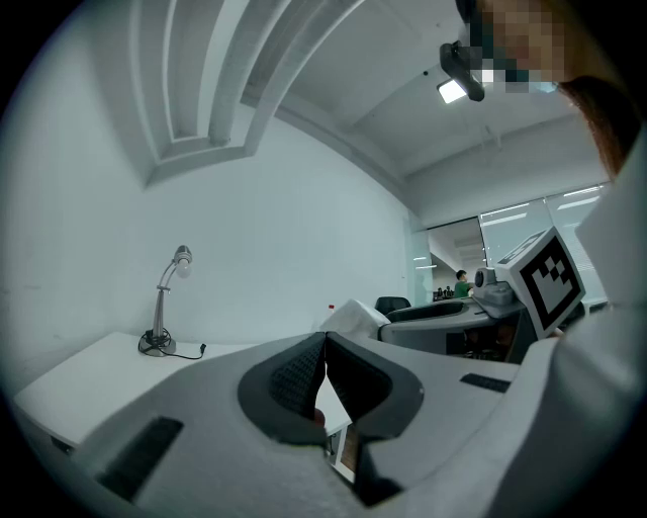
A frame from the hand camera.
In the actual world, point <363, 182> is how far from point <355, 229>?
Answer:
roughly 0.60 meters
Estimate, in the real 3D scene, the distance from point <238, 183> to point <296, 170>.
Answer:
It's about 0.44 meters.
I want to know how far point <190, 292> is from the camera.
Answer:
Depth: 0.57 meters.
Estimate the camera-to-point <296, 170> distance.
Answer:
Maybe 1.02 meters.
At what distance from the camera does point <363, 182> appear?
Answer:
Point <363, 182> sits about 1.48 meters away.
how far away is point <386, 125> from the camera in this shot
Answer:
It's roughly 1.72 meters from the lens.
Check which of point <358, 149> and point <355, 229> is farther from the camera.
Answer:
The farther one is point <358, 149>.
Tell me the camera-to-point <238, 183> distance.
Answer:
About 0.77 meters.
